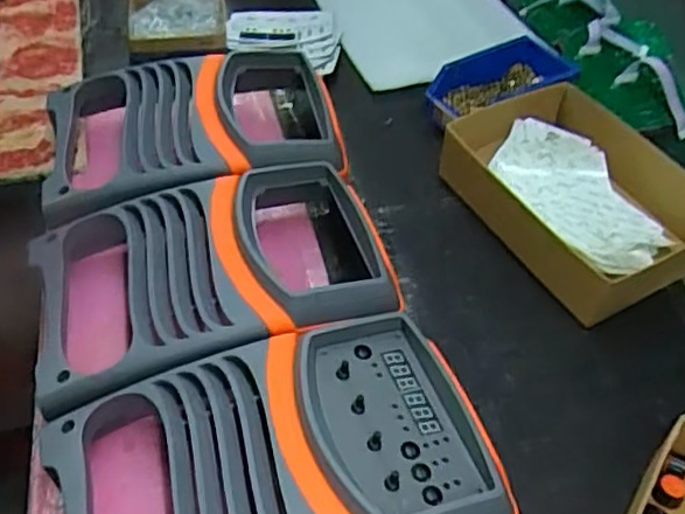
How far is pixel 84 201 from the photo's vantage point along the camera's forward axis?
701 mm

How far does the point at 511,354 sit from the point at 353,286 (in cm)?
17.9

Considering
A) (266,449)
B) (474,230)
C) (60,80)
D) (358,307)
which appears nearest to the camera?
(266,449)

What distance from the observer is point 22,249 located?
40.13 inches

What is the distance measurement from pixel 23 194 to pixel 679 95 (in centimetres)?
81.6

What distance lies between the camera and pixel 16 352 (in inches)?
43.45

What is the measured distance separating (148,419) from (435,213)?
39.0 centimetres

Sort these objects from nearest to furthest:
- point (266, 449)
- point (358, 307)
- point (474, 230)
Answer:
point (266, 449)
point (358, 307)
point (474, 230)

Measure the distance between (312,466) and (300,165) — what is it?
1.084 ft

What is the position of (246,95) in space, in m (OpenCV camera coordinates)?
(-0.128, -0.215, 0.932)

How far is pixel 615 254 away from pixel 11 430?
0.973 metres

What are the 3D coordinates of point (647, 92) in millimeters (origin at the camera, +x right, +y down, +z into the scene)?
(389, -210, 920)

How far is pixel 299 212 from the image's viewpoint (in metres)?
0.788

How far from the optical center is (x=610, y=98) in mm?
923

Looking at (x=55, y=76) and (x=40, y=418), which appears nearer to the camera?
(x=40, y=418)

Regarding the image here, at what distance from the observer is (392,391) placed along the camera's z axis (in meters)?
0.552

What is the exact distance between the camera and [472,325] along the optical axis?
0.697 m

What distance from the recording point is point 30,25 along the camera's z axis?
100.3 cm

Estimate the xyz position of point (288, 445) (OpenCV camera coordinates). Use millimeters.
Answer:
(-40, 139, 518)

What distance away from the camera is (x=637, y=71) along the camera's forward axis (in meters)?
0.927

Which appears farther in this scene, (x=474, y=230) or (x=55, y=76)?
(x=55, y=76)

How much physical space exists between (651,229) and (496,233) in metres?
0.158

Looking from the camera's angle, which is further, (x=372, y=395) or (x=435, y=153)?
(x=435, y=153)
